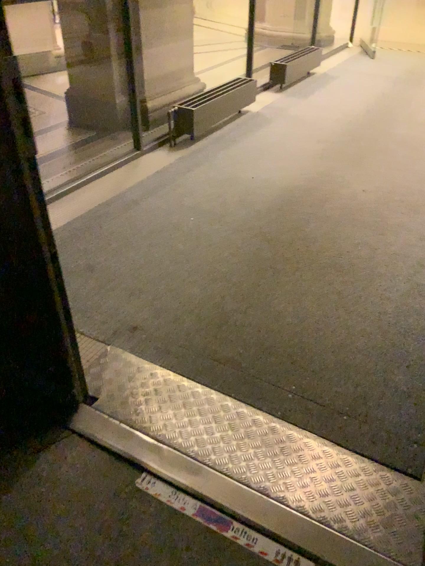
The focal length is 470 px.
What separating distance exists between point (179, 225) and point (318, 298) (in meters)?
0.98

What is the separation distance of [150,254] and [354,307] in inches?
42.4

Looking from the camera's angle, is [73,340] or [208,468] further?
[73,340]

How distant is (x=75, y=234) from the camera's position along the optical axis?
2.69 m

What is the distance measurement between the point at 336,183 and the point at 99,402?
2.32 meters

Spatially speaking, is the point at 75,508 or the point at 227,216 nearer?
the point at 75,508

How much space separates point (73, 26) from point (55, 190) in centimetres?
178

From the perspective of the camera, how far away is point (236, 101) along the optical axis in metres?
4.43

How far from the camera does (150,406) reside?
1638 millimetres

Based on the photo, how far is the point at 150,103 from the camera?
430 centimetres

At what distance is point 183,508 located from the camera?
1.31 m

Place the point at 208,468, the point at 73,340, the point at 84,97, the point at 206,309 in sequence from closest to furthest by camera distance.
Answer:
the point at 208,468 < the point at 73,340 < the point at 206,309 < the point at 84,97

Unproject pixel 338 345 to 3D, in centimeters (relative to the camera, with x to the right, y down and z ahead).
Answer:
(53, 28, 195)

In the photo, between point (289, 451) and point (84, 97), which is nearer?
point (289, 451)

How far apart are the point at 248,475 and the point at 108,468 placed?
42 cm

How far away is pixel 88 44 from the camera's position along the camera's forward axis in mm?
3992

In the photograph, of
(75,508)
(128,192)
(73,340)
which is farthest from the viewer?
(128,192)

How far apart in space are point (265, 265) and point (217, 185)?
3.33ft

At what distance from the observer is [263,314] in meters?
2.11

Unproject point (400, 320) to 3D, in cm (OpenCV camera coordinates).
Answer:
(83, 19, 206)

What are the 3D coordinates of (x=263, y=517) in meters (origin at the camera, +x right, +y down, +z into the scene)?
(0.14, 0.66, 1.29)

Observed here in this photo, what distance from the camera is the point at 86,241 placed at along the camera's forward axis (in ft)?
8.63

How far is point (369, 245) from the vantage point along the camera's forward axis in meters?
2.60
